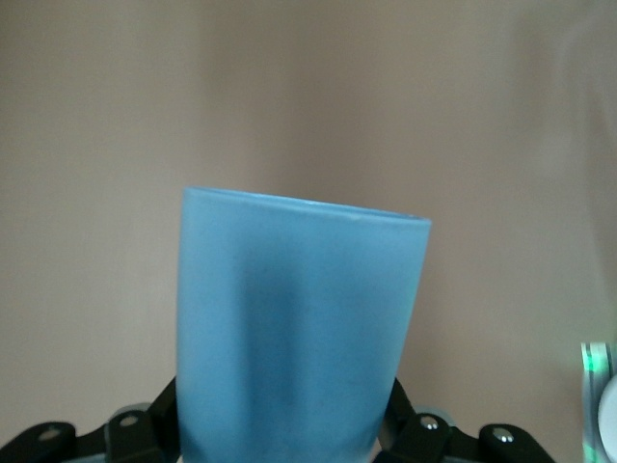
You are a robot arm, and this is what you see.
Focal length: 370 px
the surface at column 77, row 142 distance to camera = 427 millimeters
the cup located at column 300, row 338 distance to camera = 91 millimeters
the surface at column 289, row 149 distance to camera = 482 millimeters
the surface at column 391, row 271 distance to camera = 93 millimeters
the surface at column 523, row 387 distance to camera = 530 millimeters
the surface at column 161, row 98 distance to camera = 451 millimeters
